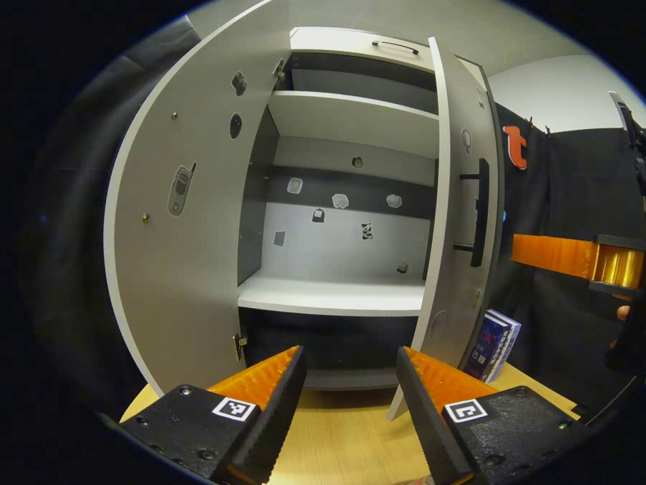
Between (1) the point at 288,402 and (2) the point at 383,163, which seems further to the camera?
(2) the point at 383,163

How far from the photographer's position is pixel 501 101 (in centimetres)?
69.4

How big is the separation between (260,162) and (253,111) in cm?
18.5

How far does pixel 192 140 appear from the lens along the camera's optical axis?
0.538 ft

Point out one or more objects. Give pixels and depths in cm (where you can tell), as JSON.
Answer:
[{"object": "wooden counter", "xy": [341, 448]}, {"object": "book", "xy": [495, 344], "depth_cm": 35.1}, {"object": "cabinet", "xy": [355, 54]}]

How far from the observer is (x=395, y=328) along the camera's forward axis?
616mm

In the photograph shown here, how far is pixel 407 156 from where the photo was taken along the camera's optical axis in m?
0.619

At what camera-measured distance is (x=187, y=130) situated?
0.496ft

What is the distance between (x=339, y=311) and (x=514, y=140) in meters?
1.090

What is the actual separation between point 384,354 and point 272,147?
669mm

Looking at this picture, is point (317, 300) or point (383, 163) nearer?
point (317, 300)

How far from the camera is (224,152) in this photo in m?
0.244

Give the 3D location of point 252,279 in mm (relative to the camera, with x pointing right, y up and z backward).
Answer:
(-164, -94, -501)

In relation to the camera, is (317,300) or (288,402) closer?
(288,402)

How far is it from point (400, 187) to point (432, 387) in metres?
0.639

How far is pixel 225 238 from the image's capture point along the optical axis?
0.302 meters

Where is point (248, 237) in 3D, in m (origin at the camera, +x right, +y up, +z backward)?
(-0.160, 0.013, -0.473)

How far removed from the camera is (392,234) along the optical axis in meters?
0.652
